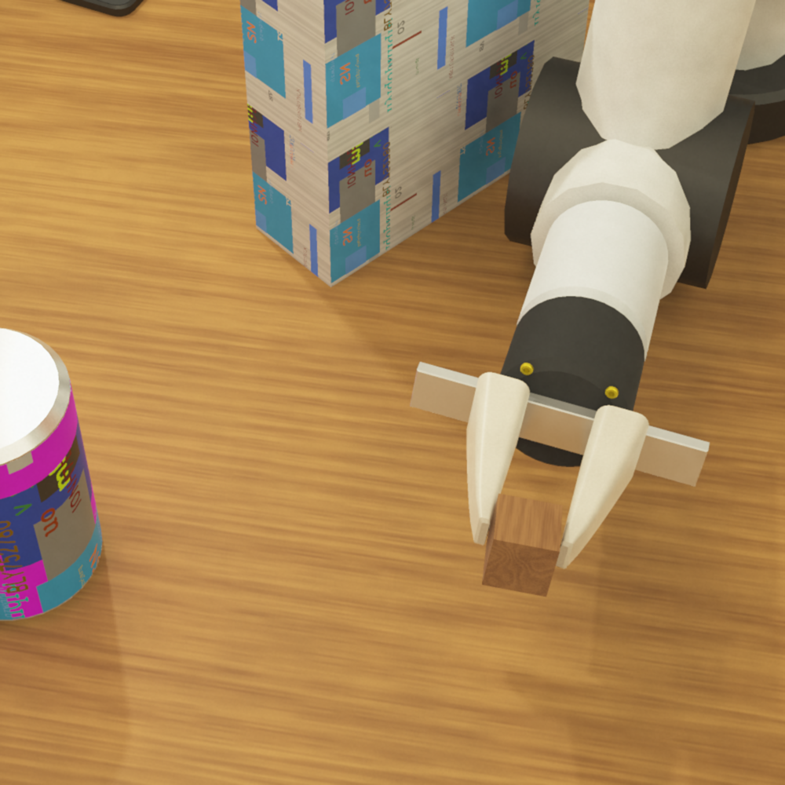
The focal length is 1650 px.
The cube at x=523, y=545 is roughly 2.7 centimeters across.
